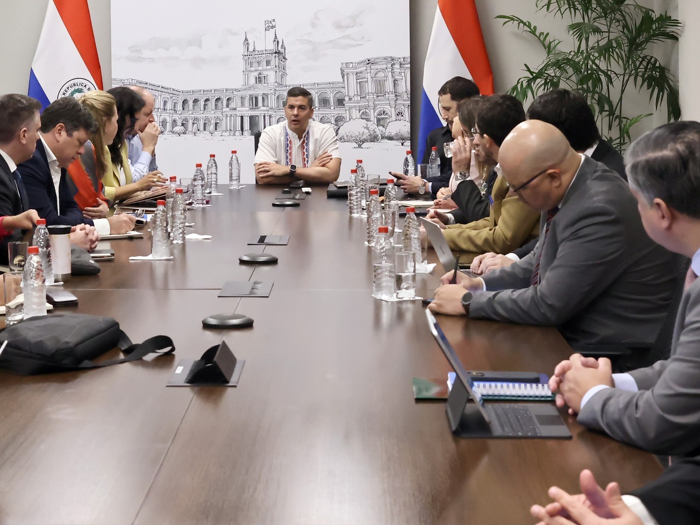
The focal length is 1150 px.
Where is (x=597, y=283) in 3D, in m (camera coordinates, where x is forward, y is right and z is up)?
(3.33, 0.70, -0.06)

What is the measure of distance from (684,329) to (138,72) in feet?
21.9

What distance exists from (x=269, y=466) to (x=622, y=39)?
708 centimetres

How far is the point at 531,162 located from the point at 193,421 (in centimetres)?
152

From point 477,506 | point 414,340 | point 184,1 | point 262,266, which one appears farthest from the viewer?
point 184,1

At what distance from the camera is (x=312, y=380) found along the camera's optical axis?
2.63 m

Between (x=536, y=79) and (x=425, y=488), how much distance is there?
6596 millimetres

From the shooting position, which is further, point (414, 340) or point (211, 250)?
point (211, 250)

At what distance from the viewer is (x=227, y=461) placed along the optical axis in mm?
2048

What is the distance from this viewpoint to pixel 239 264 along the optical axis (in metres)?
4.36

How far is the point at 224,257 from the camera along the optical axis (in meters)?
4.52

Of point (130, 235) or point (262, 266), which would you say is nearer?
point (262, 266)

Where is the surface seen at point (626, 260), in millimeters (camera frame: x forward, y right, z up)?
(3363, 781, 5)

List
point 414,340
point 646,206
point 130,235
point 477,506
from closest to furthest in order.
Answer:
1. point 477,506
2. point 646,206
3. point 414,340
4. point 130,235

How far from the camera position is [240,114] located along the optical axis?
28.2ft

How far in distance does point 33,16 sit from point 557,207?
6.12 metres

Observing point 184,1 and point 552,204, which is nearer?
point 552,204

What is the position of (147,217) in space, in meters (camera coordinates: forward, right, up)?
(5.76, -1.02, 0.23)

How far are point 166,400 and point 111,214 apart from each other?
4002 mm

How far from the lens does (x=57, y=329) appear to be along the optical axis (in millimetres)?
2745

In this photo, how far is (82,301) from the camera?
11.7 ft

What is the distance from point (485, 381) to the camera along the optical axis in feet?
8.34

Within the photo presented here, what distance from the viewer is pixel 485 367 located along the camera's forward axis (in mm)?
2775
